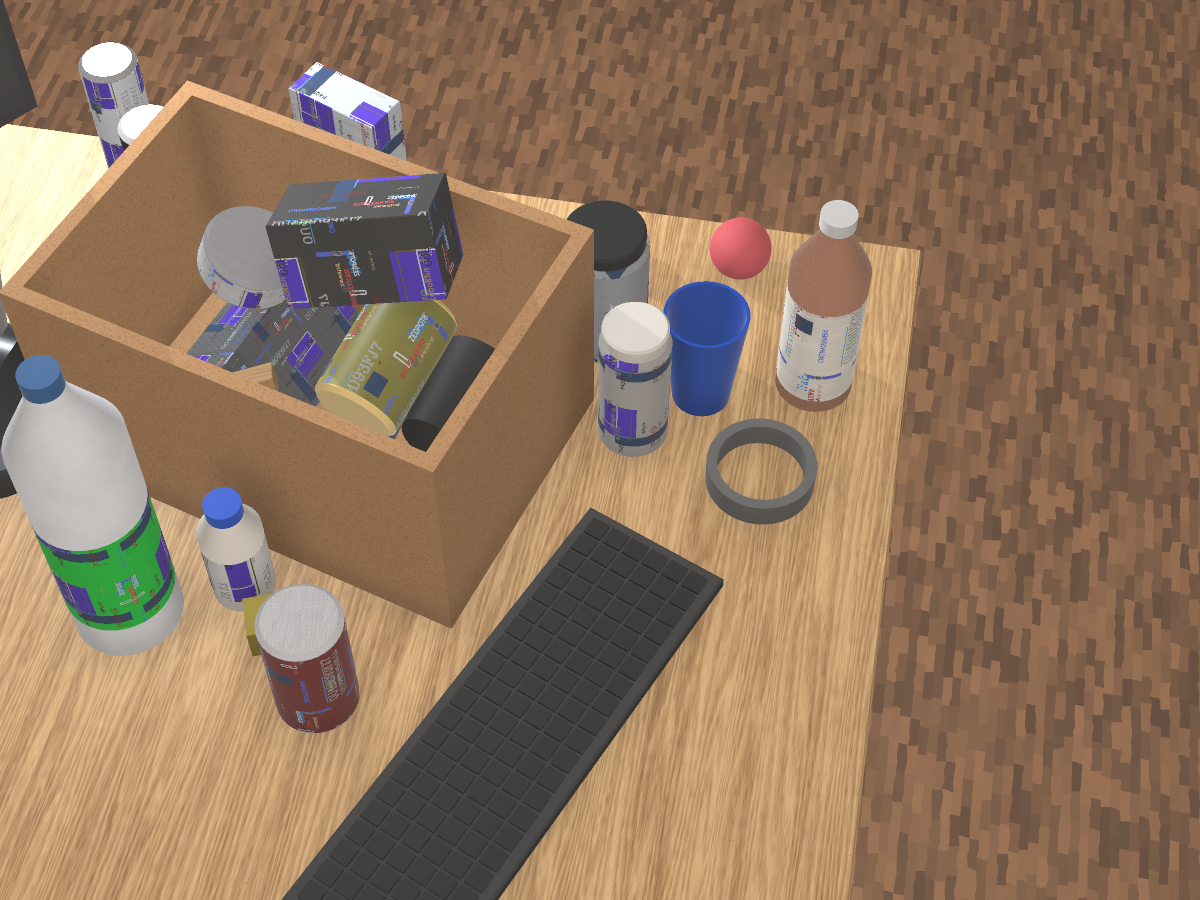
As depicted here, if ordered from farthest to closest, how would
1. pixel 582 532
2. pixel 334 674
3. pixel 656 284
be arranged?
1. pixel 656 284
2. pixel 582 532
3. pixel 334 674

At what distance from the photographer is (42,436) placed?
4.235 ft

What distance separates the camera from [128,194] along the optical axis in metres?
1.52

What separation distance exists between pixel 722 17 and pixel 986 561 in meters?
1.19

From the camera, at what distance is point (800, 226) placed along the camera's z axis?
3041mm

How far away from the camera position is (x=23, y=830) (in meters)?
1.41

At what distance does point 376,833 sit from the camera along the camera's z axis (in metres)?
1.39

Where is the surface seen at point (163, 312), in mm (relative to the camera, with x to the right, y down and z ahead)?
(-384, -121, 1648)

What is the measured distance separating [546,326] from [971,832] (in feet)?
4.10

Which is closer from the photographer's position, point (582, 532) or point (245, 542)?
point (245, 542)

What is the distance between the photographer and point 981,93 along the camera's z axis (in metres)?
3.22

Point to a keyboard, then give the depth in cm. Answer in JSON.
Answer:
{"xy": [518, 725], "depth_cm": 144.8}

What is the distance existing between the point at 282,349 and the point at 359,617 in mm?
237

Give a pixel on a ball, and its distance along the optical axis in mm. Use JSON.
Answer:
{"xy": [740, 248], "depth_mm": 1689}

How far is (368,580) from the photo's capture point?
1517 mm

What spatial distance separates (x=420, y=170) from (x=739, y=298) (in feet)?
0.95

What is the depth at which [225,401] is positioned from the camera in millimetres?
1398

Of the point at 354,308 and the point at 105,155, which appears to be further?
the point at 105,155

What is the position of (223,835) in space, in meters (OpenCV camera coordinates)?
(-0.283, 0.290, 1.408)
